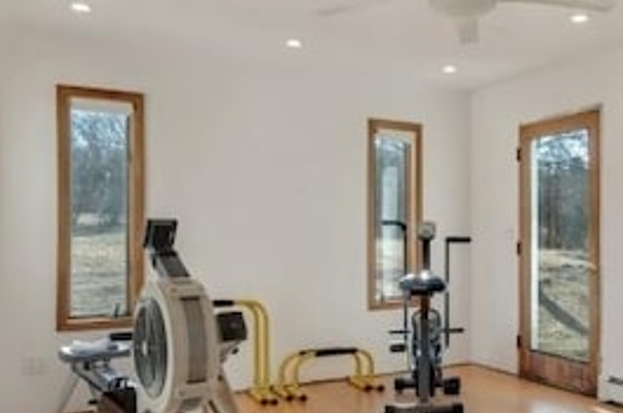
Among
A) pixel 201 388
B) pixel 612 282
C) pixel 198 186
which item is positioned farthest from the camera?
pixel 198 186

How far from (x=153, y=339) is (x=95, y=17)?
3.05 meters

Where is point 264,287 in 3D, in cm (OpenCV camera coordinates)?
(-34, 67, 618)

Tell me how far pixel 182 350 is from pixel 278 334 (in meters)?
3.51

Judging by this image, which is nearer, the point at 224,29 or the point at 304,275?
the point at 224,29

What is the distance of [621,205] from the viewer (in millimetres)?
5026

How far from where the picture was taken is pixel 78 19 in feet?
17.5

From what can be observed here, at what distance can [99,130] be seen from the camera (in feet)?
19.2

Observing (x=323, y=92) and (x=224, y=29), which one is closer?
(x=224, y=29)

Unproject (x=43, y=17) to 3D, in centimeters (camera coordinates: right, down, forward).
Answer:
(-167, -122, 535)

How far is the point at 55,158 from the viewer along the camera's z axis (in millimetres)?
5660

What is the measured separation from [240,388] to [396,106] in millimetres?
2791

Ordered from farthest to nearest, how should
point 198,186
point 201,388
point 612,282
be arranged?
point 198,186 > point 612,282 > point 201,388

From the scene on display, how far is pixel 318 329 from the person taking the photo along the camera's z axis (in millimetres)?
6316

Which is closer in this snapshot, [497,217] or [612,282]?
[612,282]

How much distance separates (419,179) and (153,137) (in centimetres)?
231

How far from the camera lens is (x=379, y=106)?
21.7ft

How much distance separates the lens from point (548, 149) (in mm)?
5920

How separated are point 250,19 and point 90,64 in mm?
1388

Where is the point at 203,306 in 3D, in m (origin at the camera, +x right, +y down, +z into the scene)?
(-0.37, 0.37, 2.83)

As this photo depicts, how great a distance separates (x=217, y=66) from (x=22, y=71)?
4.32 ft

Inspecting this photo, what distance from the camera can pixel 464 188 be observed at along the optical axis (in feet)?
22.7

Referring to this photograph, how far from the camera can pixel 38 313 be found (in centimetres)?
559
